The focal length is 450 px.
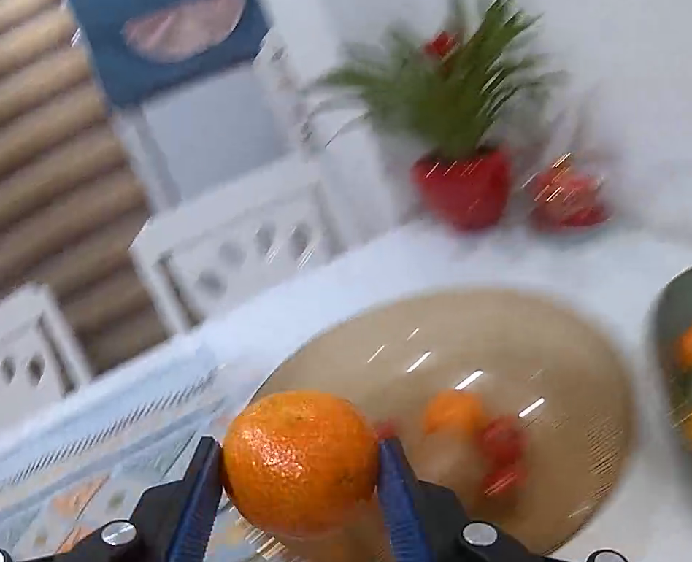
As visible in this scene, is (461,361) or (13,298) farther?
(13,298)

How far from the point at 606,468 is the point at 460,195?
18.19 inches

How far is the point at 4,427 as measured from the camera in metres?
0.644

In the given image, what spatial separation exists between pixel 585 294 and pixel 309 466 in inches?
16.99

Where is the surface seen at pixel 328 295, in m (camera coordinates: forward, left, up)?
(0.616, 0.024, -0.019)

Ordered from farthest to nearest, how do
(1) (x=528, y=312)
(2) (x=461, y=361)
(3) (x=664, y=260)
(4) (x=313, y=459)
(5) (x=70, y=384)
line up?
(5) (x=70, y=384), (3) (x=664, y=260), (2) (x=461, y=361), (1) (x=528, y=312), (4) (x=313, y=459)

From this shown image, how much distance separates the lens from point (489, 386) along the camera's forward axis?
0.342 m

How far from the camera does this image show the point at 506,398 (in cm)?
32.6

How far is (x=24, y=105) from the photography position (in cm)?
138.5

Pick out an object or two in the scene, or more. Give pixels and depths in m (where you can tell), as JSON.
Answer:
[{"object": "red lidded jar", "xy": [566, 203], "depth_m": 0.517}, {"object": "brown glass bowl", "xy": [550, 337]}, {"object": "red potted plant", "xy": [460, 185], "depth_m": 0.606}]

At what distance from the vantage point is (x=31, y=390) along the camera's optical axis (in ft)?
2.191

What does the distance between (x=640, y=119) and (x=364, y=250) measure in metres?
0.468

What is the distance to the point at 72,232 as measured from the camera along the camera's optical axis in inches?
62.93

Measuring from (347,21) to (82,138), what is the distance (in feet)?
4.542

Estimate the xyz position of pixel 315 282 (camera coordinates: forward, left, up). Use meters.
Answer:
(0.673, 0.045, -0.002)

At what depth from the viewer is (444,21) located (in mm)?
669

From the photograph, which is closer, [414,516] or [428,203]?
[414,516]

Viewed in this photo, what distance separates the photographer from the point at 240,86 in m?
1.109
